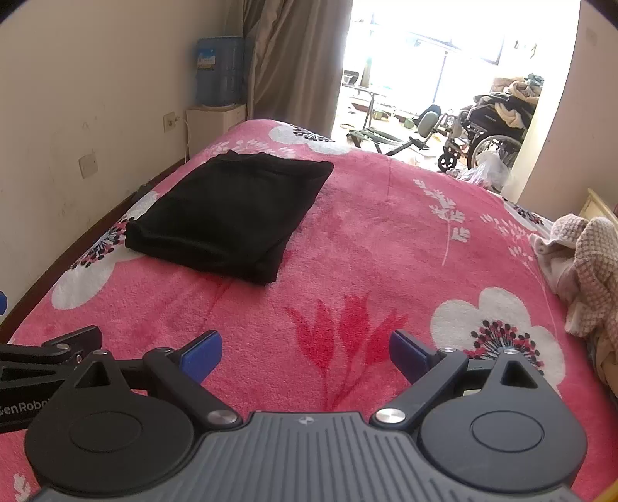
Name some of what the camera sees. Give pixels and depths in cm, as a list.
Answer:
- blanket [386,239]: 42.2 cm

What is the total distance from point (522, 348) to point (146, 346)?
1.478ft

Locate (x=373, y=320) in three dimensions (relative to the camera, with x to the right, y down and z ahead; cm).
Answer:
(7.3, 6.2, 31.1)

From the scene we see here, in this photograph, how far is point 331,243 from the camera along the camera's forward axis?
39.3cm

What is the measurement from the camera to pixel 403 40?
2207 mm

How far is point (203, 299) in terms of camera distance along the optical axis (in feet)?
0.954

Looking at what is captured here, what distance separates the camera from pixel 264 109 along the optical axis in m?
1.489

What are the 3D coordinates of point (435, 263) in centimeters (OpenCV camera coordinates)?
(18.8, -0.2, 39.9)

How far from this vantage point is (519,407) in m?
0.050

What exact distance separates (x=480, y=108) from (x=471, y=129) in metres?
0.191

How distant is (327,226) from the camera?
0.419 meters

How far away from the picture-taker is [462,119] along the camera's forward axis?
5.541 feet

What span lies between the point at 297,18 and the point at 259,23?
0.646 feet

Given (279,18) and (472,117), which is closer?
(279,18)

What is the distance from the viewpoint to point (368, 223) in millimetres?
446

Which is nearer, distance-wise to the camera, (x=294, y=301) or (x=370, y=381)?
(x=370, y=381)

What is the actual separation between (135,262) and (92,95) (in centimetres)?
96.6

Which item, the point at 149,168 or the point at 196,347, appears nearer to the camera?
the point at 196,347
